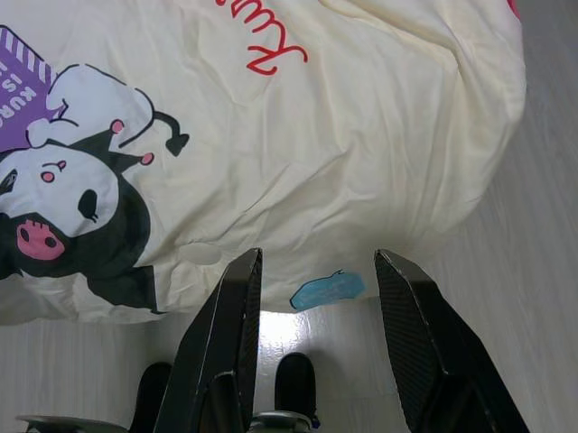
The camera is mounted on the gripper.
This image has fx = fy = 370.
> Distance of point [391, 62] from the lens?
About 281 millimeters
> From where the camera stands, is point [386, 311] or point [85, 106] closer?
Point [386, 311]
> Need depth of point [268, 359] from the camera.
About 683 millimeters
